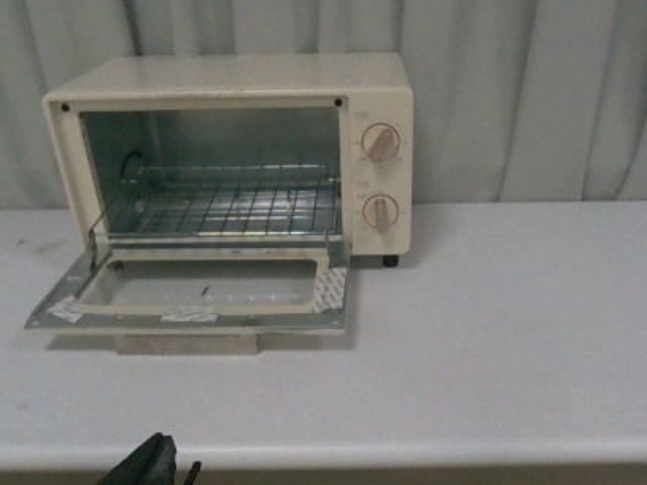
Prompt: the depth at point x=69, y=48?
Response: Roughly 74.6cm.

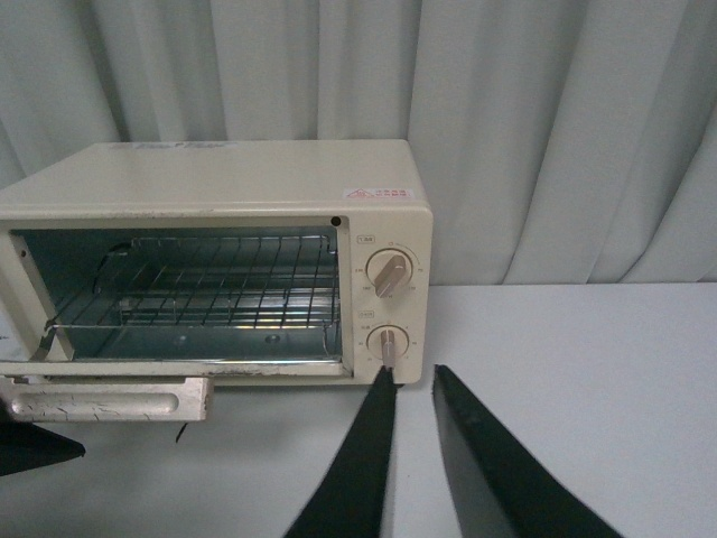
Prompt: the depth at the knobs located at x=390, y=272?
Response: Roughly 34.7cm.

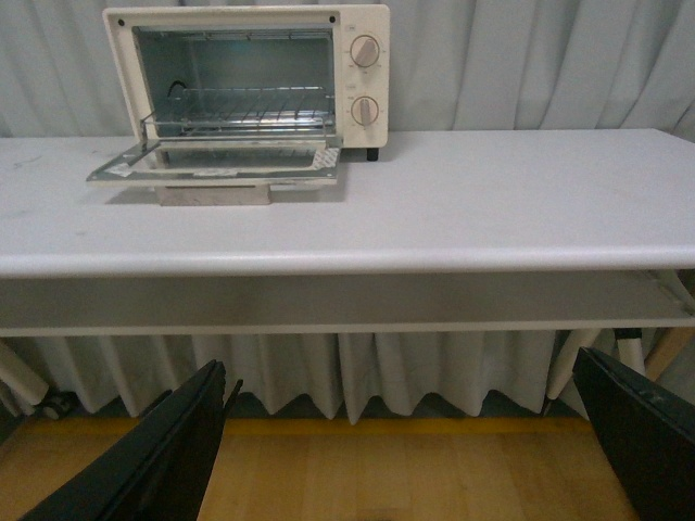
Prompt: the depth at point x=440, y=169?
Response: Roughly 67.2cm.

